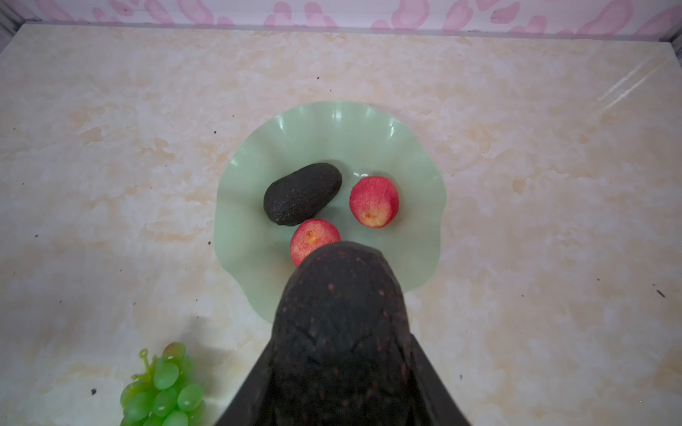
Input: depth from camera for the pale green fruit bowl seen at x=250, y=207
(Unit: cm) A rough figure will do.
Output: 26
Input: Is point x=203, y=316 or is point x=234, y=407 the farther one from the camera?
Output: point x=203, y=316
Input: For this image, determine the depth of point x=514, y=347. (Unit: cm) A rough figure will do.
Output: 24
